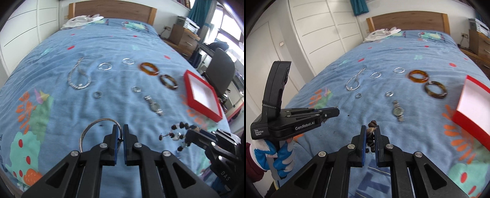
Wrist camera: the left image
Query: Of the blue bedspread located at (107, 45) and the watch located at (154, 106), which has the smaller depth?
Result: The watch
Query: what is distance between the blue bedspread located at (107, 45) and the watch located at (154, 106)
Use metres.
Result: 0.384 m
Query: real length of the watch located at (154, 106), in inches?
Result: 2.6 in
